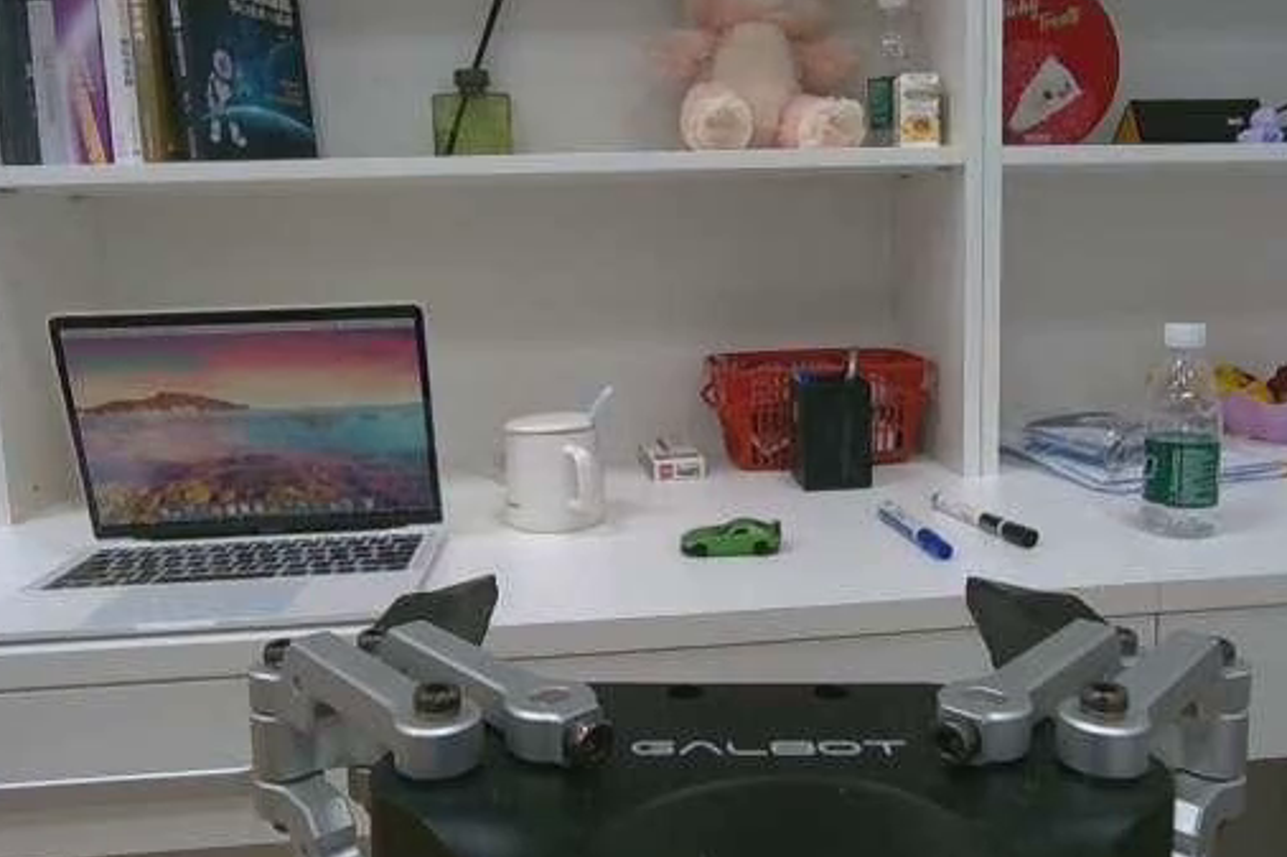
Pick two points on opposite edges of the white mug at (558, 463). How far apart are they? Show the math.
Actual size ≈ 10.7 cm
Endpoints: (558, 413), (558, 532)
Apparent size = 532 - 413 = 119 px
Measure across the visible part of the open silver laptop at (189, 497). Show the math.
Actual size ≈ 21.7 cm
Endpoints: (180, 312), (197, 630)
Apparent size = √((197 - 180)² + (630 - 312)²) = 318 px
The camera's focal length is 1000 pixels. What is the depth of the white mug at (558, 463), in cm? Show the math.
Depth = focal length · actual size / apparent size = 1000 · 10.7 / 119 = 89.9 cm
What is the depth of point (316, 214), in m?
1.189
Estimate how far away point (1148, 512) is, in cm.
84.7
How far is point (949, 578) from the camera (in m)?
0.748
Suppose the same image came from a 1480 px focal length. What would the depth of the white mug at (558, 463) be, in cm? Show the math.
Depth = focal length · actual size / apparent size = 1480 · 10.7 / 119 = 133.1 cm
